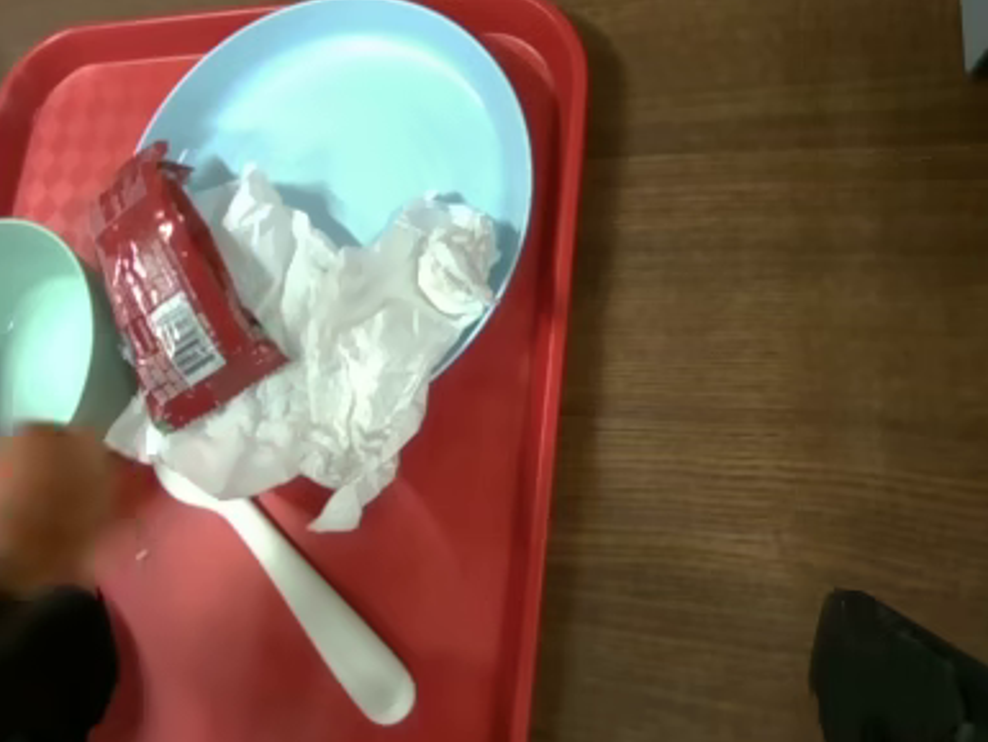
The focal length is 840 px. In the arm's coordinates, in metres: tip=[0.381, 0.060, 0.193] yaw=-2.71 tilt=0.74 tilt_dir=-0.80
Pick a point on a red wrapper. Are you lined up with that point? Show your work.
Red wrapper: pixel (178, 299)
Going straight down, the gripper lands at: (631, 572)
Offset right in the picture: about -0.159 m
Offset up in the picture: about 0.097 m
Picture right, in the arm's axes = (cos(yaw), sin(yaw)) = (cos(-2.71), sin(-2.71)) = (-0.908, -0.418)
Picture up, in the arm's axes = (-sin(yaw), cos(yaw)) = (0.418, -0.908)
Move = offset right * picture right + offset up * picture up = -0.159 * (-0.908, -0.418) + 0.097 * (0.418, -0.908) = (0.185, -0.022) m
Target = tip + move = (0.381, 0.060) + (0.185, -0.022) = (0.566, 0.038) m
Length of the move = sqrt(0.185^2 + (-0.022)^2) = 0.186 m
Lined up (within 0.02 m)? 0.186 >= 0.02, so no
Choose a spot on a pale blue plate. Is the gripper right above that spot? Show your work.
Pale blue plate: pixel (340, 96)
Going straight down, the gripper lands at: (631, 572)
Offset right in the picture: about -0.114 m
Offset up in the picture: about 0.195 m
Picture right, in the arm's axes = (cos(yaw), sin(yaw)) = (cos(-2.71), sin(-2.71)) = (-0.908, -0.418)
Picture up, in the arm's axes = (-sin(yaw), cos(yaw)) = (0.418, -0.908)
Move = offset right * picture right + offset up * picture up = -0.114 * (-0.908, -0.418) + 0.195 * (0.418, -0.908) = (0.185, -0.129) m
Target = tip + move = (0.381, 0.060) + (0.185, -0.129) = (0.566, -0.069) m
Length of the move = sqrt(0.185^2 + (-0.129)^2) = 0.226 m
Lined up (within 0.02 m)? 0.226 >= 0.02, so no
